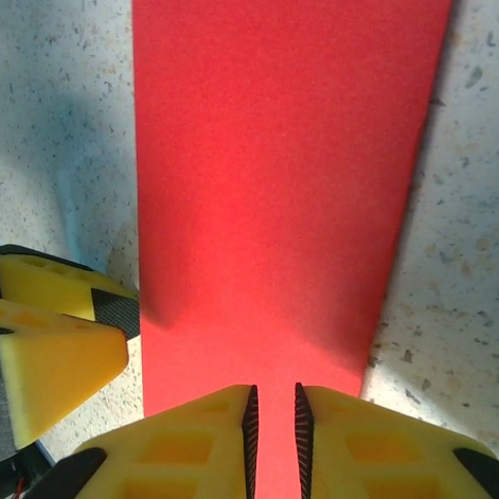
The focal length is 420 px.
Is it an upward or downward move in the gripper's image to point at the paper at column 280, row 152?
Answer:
up
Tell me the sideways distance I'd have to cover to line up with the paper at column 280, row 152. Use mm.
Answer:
right by 1
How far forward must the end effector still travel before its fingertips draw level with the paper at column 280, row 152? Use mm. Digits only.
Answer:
38
